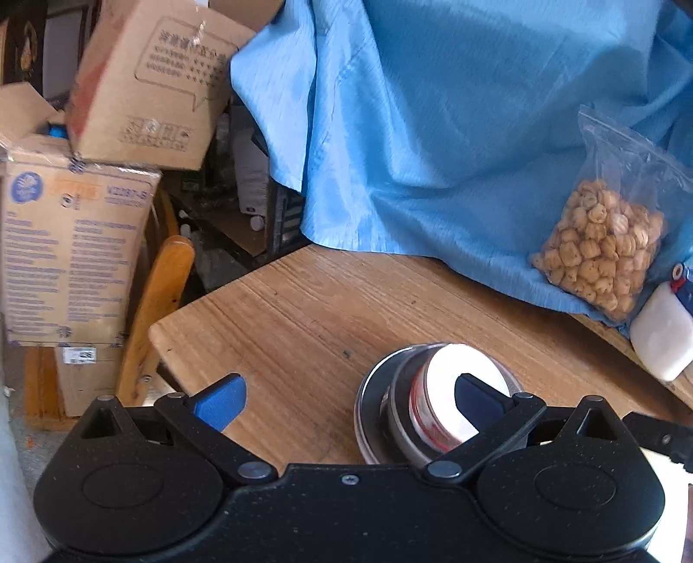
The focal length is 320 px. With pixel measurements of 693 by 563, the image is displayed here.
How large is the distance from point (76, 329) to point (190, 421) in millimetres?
437

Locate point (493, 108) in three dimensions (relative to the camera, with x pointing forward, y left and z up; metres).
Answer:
(0.325, -0.178, 0.238)

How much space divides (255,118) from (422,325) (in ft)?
0.975

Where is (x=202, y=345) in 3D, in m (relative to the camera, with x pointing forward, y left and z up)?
(0.298, 0.148, -0.046)

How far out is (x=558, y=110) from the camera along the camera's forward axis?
0.294 meters

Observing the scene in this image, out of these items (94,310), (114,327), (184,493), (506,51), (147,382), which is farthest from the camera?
(147,382)

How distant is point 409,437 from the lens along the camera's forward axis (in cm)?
21.7

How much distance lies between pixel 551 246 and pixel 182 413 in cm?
44.5

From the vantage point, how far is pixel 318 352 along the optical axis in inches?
12.66

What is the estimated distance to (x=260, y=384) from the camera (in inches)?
11.09

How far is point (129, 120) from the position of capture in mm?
239

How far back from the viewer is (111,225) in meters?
0.304

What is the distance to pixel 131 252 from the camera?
343mm

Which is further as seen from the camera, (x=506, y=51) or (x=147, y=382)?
(x=147, y=382)

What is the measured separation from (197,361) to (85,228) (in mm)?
218

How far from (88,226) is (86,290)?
3.69 inches

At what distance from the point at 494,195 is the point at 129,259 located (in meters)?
0.521

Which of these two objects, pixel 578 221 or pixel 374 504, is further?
pixel 578 221

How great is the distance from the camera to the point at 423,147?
1.372 ft

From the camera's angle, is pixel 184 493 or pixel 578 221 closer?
pixel 184 493

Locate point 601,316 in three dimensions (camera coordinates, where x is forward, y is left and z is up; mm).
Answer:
(345, -342, -24)

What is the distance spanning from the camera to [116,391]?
43.6cm

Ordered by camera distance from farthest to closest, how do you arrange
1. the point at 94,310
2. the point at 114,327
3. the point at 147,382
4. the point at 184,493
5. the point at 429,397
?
the point at 147,382 > the point at 114,327 > the point at 94,310 > the point at 429,397 > the point at 184,493
